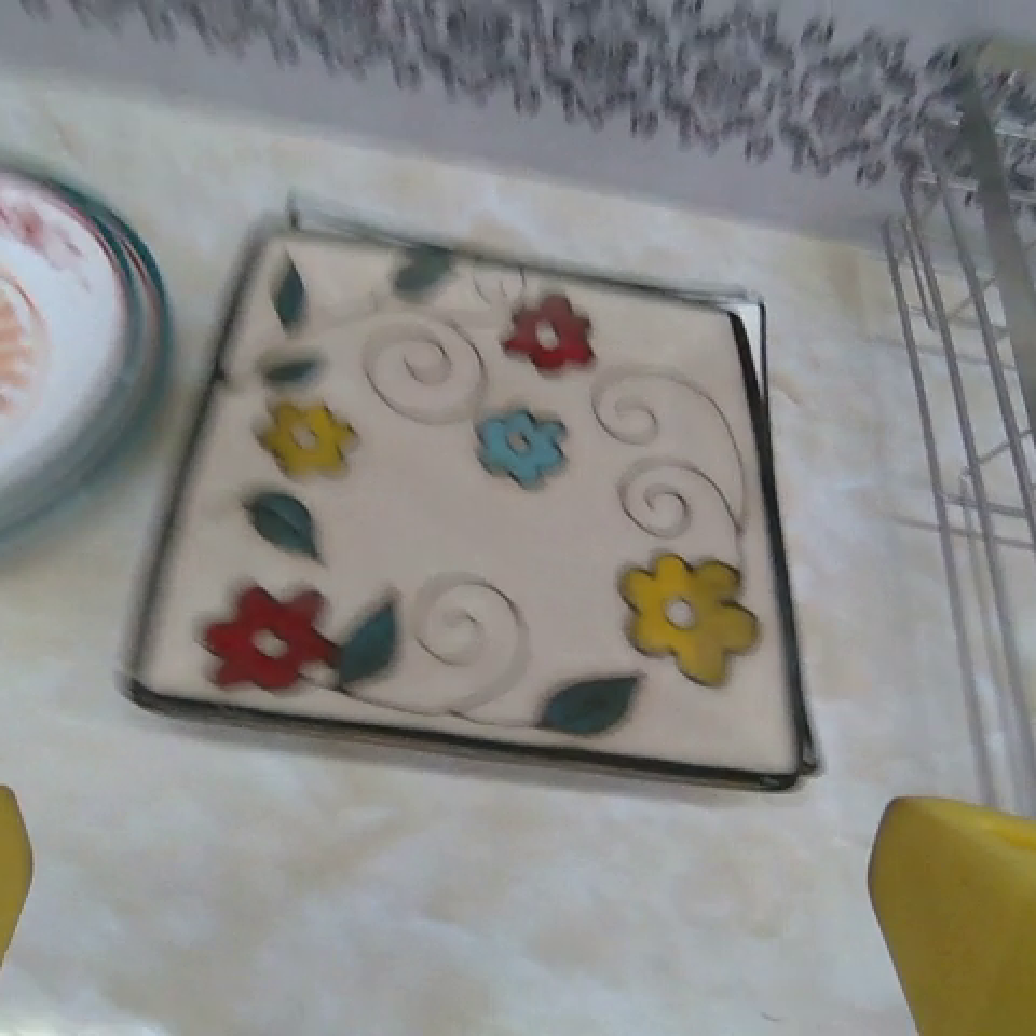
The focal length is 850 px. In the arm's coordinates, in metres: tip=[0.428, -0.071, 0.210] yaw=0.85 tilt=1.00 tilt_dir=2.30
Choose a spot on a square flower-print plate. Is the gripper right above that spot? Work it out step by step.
Square flower-print plate: at (473, 516)
Going straight down, the gripper lands at: (329, 954)
Gap right in the image ≈ 0.038 m
Gap up in the image ≈ 0.140 m
Image right, in the arm's axes = (cos(yaw), sin(yaw)) = (cos(0.85), sin(0.85)) = (0.660, 0.751)
Image up, in the arm's axes = (-sin(yaw), cos(yaw)) = (-0.751, 0.660)
Move = gap right · image right + gap up · image up = 0.038 · (0.660, 0.751) + 0.140 · (-0.751, 0.660) = (-0.080, 0.121) m
Goal = tip + move = (0.428, -0.071) + (-0.080, 0.121) = (0.348, 0.050) m
Length of the move = √((-0.080)² + 0.121²) = 0.145 m
Lined up (within 0.02 m)? 0.145 ≥ 0.02, so no
